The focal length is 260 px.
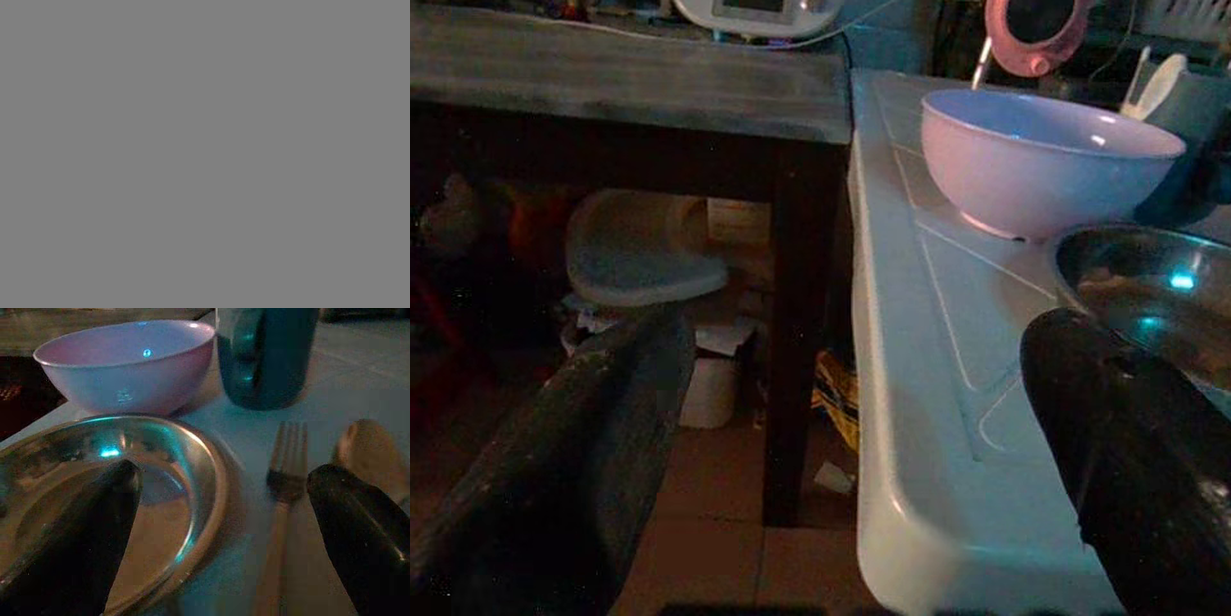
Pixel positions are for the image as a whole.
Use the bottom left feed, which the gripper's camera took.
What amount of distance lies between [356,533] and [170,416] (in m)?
0.180

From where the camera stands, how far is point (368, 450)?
0.142 meters

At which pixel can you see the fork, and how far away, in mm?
(282,494), 142 mm

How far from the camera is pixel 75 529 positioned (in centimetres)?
6.0

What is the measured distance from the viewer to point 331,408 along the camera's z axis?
0.713 feet

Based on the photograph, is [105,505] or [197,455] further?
[197,455]

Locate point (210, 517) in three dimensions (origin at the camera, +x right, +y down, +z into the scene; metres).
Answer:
(0.003, 0.027, 0.119)

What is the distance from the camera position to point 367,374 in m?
0.264

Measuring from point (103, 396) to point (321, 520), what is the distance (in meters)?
0.149

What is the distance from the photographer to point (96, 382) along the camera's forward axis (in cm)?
16.3

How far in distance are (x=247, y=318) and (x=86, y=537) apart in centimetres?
15.5

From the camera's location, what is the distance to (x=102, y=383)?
163 mm

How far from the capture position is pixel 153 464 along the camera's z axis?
0.168 m

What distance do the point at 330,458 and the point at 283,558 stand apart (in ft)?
0.256

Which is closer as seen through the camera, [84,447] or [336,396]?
[84,447]

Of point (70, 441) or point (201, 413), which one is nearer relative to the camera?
point (70, 441)

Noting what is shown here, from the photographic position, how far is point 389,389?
0.776 ft

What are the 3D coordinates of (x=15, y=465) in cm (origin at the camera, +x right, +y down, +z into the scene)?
(-11.2, 0.4, 15.3)
